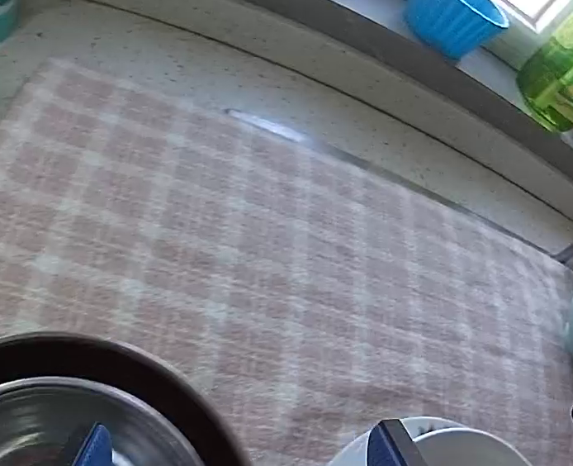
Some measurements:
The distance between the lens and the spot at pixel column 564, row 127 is 22.1 inches.
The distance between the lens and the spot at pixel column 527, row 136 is 22.0 inches.
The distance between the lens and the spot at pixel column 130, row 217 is 11.2 inches.
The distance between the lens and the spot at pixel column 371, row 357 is 12.1 inches.
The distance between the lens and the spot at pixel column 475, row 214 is 20.4 inches.
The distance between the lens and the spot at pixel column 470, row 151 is 22.4 inches.
